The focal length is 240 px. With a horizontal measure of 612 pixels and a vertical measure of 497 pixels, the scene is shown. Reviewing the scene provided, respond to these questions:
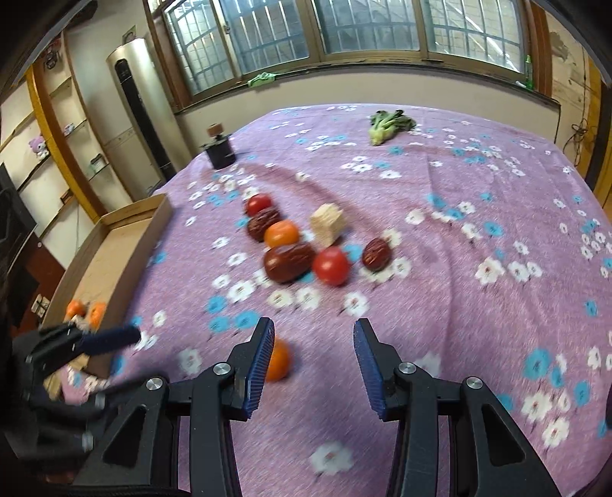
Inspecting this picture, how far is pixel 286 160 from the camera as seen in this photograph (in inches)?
14.68

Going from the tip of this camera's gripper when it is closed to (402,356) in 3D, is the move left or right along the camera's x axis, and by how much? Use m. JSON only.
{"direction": "right", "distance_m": 0.060}

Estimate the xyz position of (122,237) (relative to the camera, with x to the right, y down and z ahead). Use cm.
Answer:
(-35.3, -4.8, 33.1)

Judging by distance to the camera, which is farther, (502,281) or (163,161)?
(163,161)

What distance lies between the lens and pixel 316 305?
0.606ft

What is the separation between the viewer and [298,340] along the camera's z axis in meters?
0.168

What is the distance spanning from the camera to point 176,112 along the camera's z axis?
4.951 feet

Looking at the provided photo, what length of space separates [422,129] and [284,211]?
34.6 cm

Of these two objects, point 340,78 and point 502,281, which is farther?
point 340,78

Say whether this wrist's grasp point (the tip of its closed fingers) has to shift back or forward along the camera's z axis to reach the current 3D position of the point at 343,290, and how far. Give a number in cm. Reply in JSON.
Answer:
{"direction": "forward", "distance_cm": 5.9}

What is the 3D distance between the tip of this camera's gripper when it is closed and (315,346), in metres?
0.041

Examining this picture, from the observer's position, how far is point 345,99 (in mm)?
1095

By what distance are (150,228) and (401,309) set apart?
33.4 centimetres

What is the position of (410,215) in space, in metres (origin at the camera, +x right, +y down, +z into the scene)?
(0.101, -0.050, 0.226)

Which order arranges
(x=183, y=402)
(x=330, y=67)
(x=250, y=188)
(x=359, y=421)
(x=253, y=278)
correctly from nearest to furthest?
1. (x=183, y=402)
2. (x=359, y=421)
3. (x=253, y=278)
4. (x=250, y=188)
5. (x=330, y=67)

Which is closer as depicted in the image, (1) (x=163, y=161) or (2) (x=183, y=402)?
(2) (x=183, y=402)

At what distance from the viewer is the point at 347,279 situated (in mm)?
195

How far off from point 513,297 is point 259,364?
18.6cm

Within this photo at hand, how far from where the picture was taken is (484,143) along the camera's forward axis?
321 mm

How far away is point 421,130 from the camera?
0.382 m

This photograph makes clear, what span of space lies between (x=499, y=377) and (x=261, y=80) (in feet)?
5.393

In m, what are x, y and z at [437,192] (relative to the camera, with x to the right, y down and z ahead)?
(0.150, -0.084, 0.244)

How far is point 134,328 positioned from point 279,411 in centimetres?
12.5

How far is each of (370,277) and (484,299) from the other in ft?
0.330

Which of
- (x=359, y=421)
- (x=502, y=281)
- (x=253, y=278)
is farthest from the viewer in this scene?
(x=253, y=278)

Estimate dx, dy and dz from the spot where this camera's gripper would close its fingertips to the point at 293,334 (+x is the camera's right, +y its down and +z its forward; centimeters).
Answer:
(-1.6, 1.7, 4.3)

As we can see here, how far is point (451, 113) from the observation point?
0.442 meters
